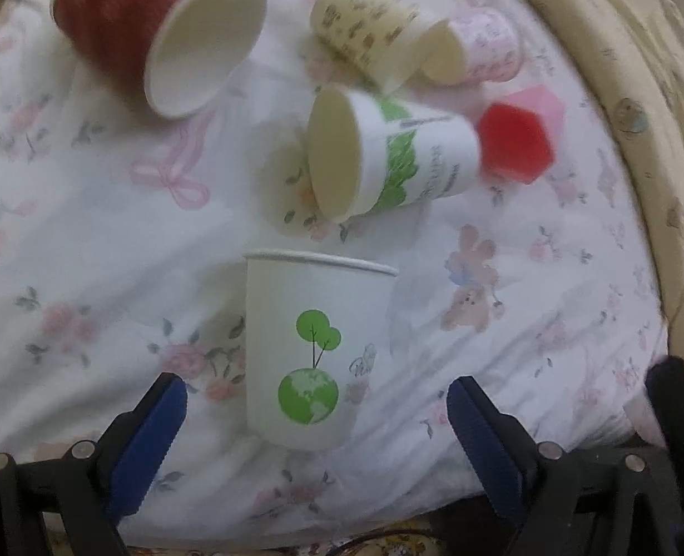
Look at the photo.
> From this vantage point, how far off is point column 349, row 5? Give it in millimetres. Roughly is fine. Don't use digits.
One hundred fifty-eight millimetres
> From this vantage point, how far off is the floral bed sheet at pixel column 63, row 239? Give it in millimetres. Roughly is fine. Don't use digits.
One hundred thirty-one millimetres
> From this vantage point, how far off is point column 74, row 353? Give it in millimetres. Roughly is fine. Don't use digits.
One hundred thirty millimetres
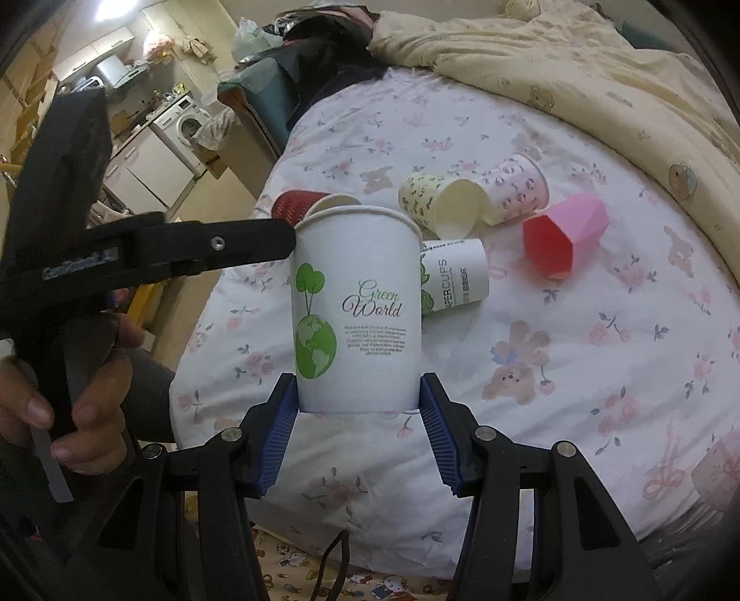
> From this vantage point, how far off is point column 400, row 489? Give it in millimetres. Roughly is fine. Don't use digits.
One hundred seventy-six millimetres
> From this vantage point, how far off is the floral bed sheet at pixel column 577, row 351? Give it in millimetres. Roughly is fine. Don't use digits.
One hundred eighty-five millimetres
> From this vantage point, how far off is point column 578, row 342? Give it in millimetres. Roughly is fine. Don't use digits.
One hundred eighty-eight millimetres
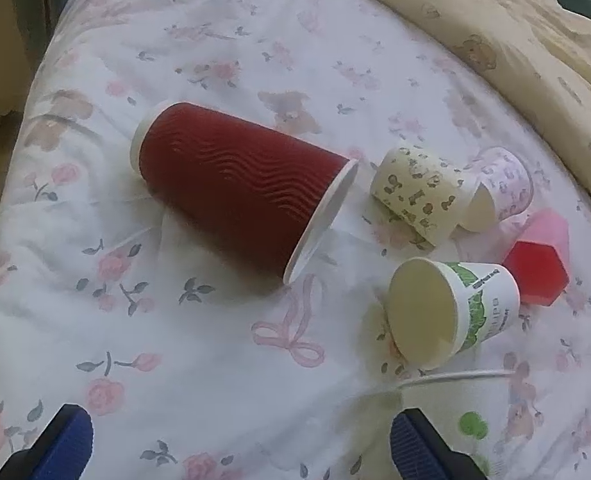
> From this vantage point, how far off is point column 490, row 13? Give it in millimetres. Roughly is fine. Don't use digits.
Four hundred ninety-one millimetres
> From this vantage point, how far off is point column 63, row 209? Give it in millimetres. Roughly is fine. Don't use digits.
Two hundred twenty millimetres
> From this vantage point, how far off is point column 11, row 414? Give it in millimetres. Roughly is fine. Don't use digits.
One hundred forty-four millimetres
